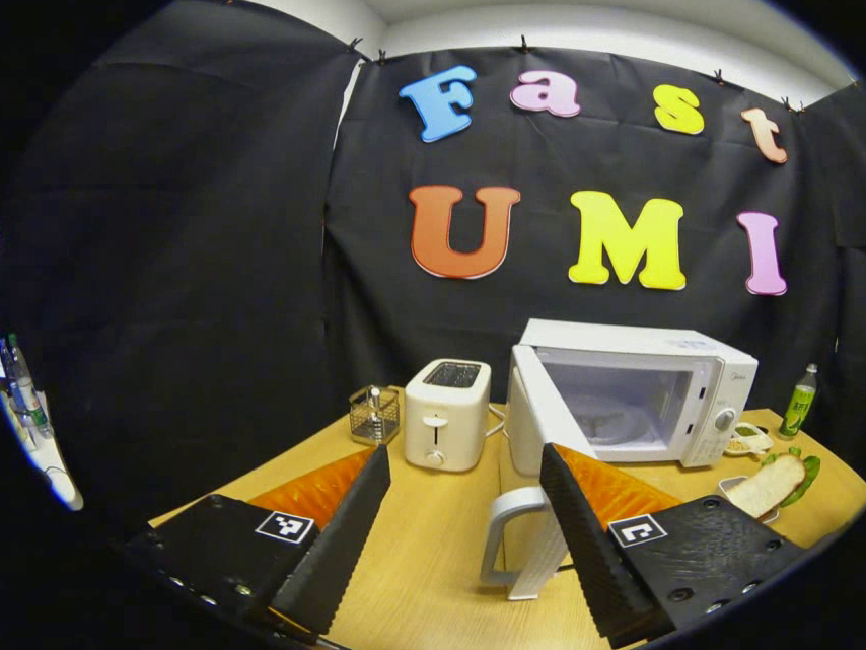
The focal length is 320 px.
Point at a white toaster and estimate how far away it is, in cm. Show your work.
Location: (446, 392)
Edges: (406, 411), (487, 417)
Size in pixels = √((487 − 406)² + (417 − 411)²) = 81 px
True size ≈ 11.6 cm
Distance from the camera = focal length × true size ÷ size in pixels = 320 × 11.6 ÷ 81 = 45.8 cm
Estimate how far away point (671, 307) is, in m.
0.75
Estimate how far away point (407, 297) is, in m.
0.83
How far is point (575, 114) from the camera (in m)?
0.74
